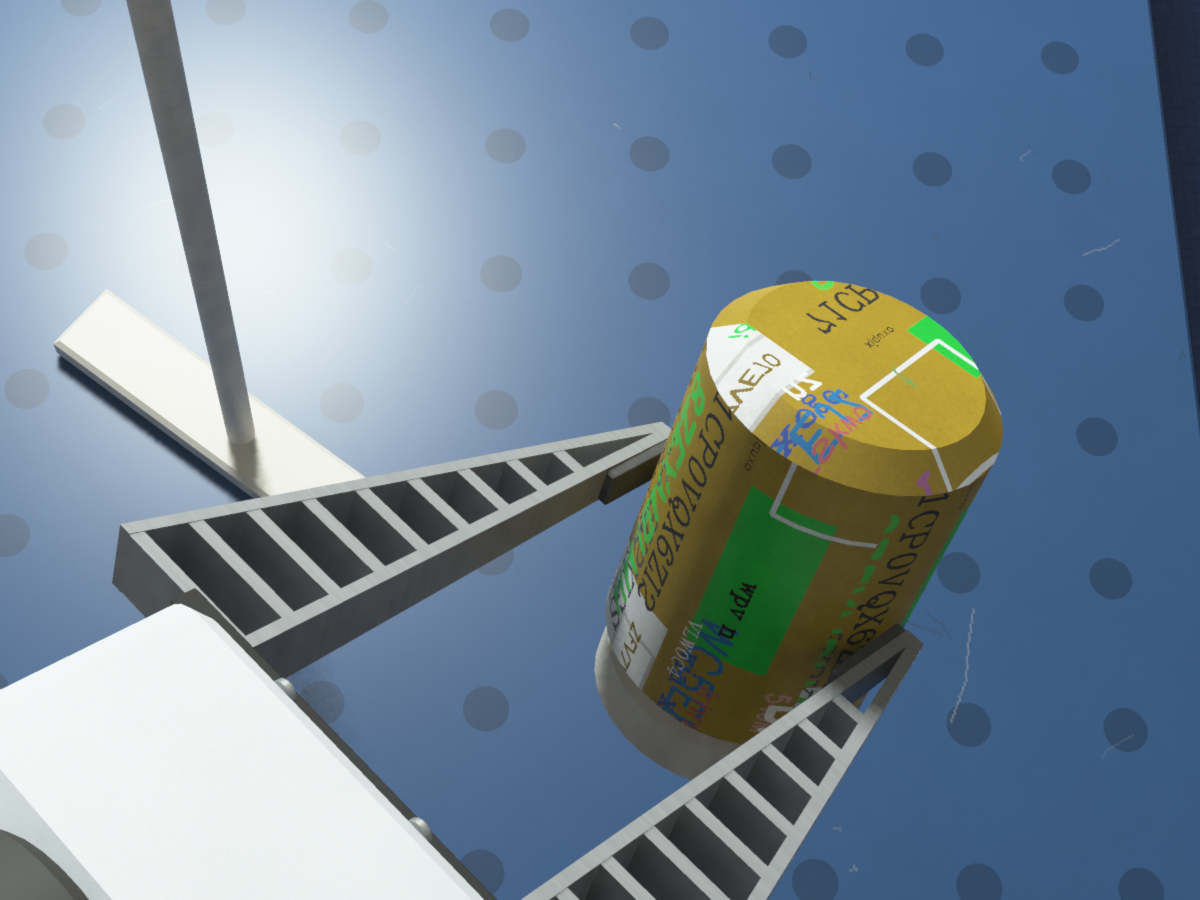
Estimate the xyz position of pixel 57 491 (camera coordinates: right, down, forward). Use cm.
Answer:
(-20.3, 1.6, 72.5)

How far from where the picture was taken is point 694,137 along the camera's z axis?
809mm

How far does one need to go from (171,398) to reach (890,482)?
0.43 m

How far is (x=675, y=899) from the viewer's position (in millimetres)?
332

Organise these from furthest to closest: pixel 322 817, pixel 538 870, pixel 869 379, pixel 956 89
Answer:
pixel 956 89
pixel 538 870
pixel 869 379
pixel 322 817

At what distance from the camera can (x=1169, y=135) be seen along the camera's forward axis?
1.70 m

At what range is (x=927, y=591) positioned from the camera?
73.9 centimetres

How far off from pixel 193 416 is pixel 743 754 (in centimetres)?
42.2

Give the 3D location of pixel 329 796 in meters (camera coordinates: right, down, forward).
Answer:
(-0.042, 0.054, 0.301)

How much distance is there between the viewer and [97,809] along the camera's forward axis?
0.29 m

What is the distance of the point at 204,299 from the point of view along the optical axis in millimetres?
616

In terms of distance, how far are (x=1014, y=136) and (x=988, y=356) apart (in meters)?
0.11

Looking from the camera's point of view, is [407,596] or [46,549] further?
[46,549]

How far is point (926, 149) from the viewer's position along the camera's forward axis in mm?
817

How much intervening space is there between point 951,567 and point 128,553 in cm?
45.0

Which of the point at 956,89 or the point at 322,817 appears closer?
the point at 322,817

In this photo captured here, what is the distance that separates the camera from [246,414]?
0.70 meters
